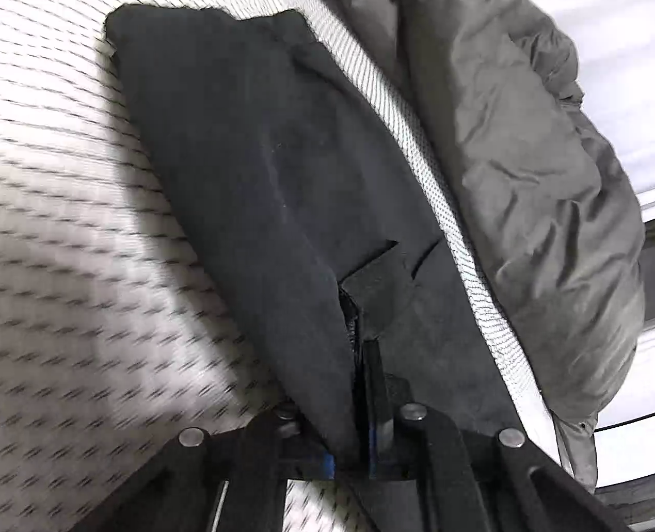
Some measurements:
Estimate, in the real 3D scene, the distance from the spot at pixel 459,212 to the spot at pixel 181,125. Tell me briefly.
Approximately 32.9 cm.

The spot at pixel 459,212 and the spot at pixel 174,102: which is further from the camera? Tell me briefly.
Looks like the spot at pixel 459,212.

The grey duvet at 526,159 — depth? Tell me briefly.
31.8 cm from the camera.

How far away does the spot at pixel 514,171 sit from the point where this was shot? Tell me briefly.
Roughly 31.7 cm.

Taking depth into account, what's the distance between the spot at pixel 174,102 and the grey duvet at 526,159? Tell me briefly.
roughly 37.6 cm

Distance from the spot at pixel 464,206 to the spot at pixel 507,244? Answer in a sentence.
I'd say 7.0 cm.

